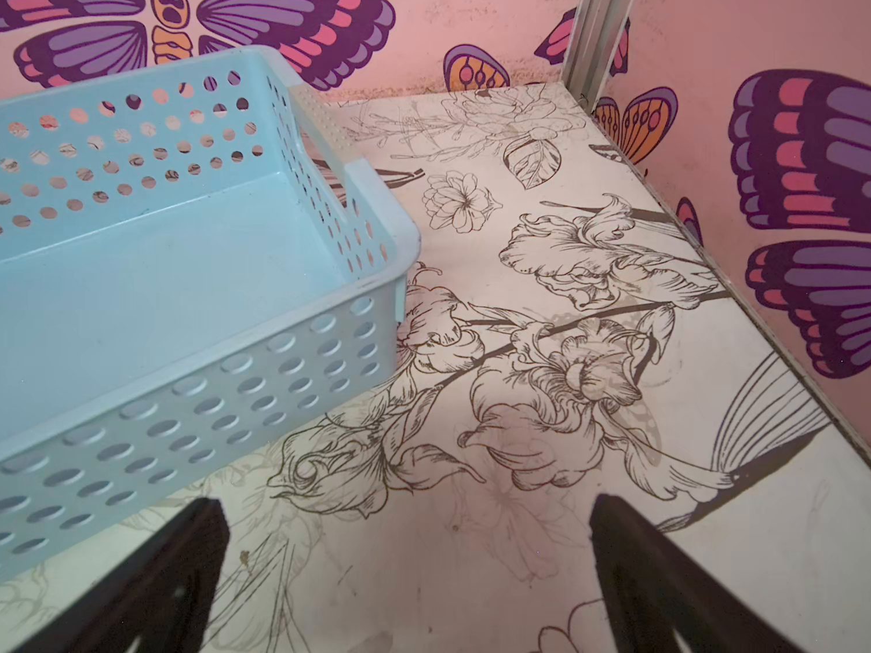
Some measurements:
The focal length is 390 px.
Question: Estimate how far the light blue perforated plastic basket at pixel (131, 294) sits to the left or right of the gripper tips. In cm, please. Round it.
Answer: Something like 17 centimeters to the left.

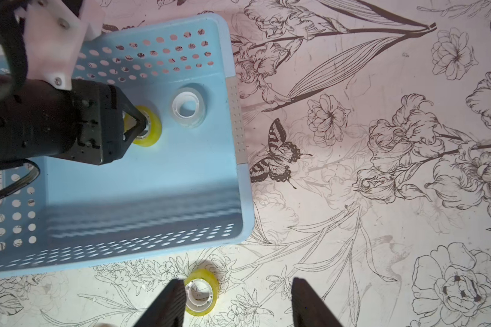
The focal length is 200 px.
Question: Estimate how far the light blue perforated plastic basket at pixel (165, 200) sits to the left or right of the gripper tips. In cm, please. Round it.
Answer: Something like 10 centimeters to the left.

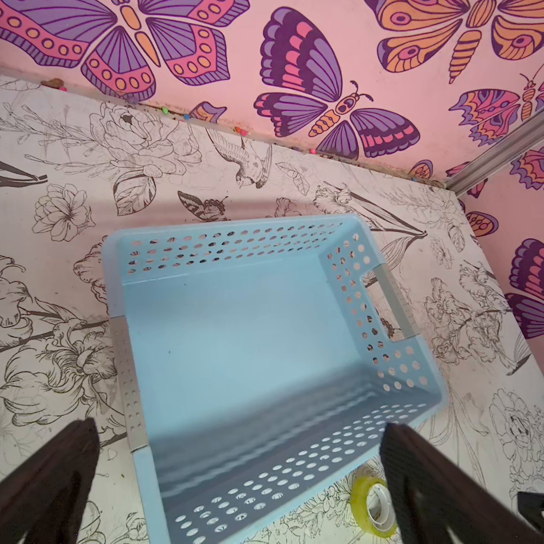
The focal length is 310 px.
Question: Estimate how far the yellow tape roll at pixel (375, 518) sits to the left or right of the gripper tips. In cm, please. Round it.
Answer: Something like 13 centimeters to the right.

